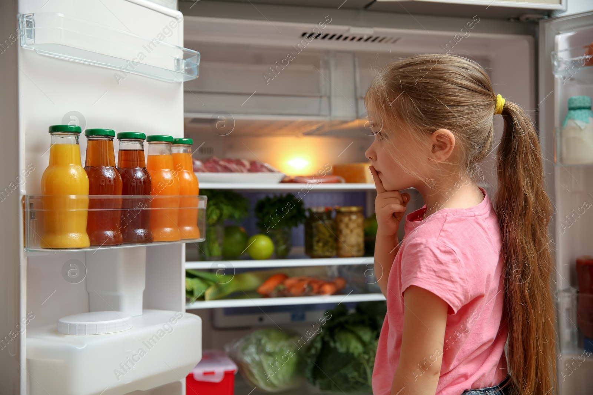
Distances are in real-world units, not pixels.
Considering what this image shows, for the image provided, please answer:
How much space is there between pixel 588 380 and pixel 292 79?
1.37 m

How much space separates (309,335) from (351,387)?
0.81 feet

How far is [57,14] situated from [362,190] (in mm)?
1420

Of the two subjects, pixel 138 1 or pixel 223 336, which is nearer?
pixel 138 1

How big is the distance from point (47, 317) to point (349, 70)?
48.0 inches

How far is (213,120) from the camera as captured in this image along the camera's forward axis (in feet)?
5.36

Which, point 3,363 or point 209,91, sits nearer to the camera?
point 3,363

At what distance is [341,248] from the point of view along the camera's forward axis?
174 cm

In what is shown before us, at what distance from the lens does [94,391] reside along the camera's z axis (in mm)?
833

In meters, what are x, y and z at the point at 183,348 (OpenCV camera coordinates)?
(-0.25, 0.33, 1.02)

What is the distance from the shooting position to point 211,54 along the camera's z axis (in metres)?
1.59

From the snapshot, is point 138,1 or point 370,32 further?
point 370,32

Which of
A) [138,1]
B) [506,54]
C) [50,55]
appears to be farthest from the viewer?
[506,54]

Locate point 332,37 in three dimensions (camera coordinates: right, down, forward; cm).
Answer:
(12, -54, 159)

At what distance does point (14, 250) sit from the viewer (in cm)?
82

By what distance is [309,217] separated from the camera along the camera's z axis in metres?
1.78

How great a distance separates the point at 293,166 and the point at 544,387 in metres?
1.26

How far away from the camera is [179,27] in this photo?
1090 mm

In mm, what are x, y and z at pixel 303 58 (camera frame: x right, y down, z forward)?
(25, -488, 1652)

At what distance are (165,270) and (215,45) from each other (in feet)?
2.72

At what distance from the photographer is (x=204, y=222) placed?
1.06 metres

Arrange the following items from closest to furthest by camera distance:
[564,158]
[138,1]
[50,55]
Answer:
[50,55], [138,1], [564,158]

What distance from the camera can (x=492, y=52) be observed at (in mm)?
1741
